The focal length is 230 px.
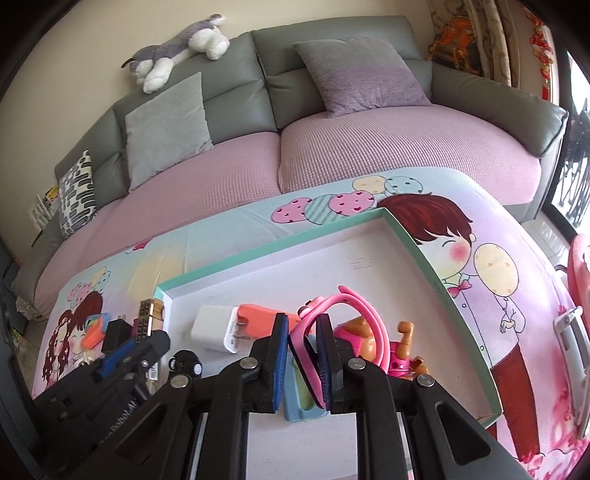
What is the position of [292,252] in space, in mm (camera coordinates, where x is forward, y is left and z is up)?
(249, 7, 9)

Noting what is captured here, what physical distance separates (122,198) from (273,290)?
3.731 ft

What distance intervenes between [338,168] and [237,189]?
0.210 m

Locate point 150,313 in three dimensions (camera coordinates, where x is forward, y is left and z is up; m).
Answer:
(0.151, 0.119, -0.042)

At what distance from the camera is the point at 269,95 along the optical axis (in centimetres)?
73.3

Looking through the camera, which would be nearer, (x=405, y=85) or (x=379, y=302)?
(x=379, y=302)

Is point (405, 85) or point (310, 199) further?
point (405, 85)

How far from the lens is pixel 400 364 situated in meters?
0.132

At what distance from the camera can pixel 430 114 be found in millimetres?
507

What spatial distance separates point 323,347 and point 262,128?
89.7cm

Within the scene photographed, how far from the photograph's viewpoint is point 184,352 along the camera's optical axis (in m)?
0.182

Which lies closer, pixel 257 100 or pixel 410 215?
pixel 410 215

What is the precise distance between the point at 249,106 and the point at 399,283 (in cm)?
86.2

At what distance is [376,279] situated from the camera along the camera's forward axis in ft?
0.689

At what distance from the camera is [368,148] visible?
1.337 feet

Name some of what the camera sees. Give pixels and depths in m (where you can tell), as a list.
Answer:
- tray [417,255]: 0.189 m
- pink watch band [354,314]
- white charger [212,329]: 0.188 m

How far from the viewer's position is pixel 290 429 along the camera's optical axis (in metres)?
0.141

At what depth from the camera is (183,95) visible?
616 millimetres
